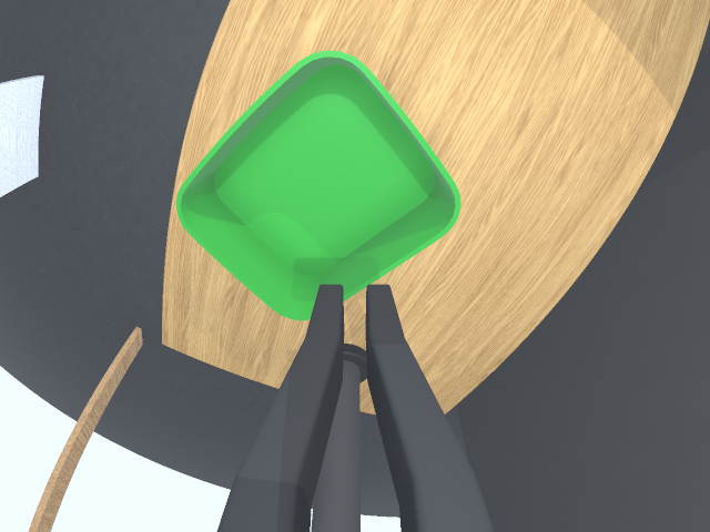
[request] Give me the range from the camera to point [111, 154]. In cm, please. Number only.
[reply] 104.3
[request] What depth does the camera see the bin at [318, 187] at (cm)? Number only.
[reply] 34.4
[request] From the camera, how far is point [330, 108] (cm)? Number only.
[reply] 29.7
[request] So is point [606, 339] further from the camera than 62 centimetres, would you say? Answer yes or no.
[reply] no
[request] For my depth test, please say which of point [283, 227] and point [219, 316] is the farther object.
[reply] point [219, 316]
